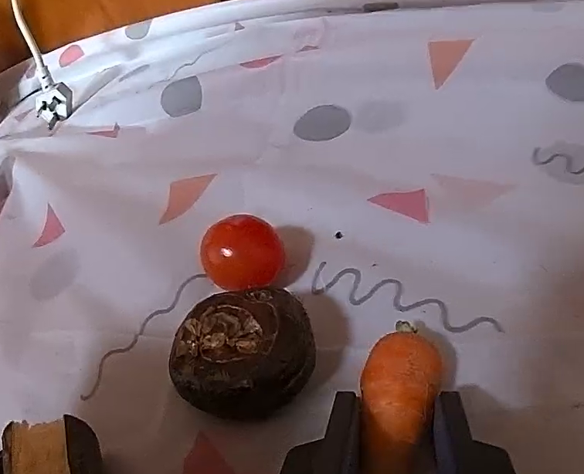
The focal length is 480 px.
what is distance of the patterned tablecloth at (x=561, y=219) to the camera
(in cm)
16.0

Could you estimate how far the surface at (x=45, y=411) is from the camera in cm?
14.9

how far away is the patterned tablecloth at (x=561, y=219) from the surface at (x=20, y=213)
(in cm)
28.3

Please tell me whether the surface at (x=20, y=213) or the surface at (x=548, y=170) is farther from the camera.
surface at (x=20, y=213)

depth of the surface at (x=463, y=88)
(in cm)
23.8

Is the surface at (x=202, y=140) at less than 10 centimetres from the camera?
no

Is the surface at (x=132, y=96) farther from the camera than the surface at (x=68, y=170), or is it the other way around?
surface at (x=132, y=96)

need distance the surface at (x=45, y=411) to the surface at (x=463, y=88)
(in cm)
24.8

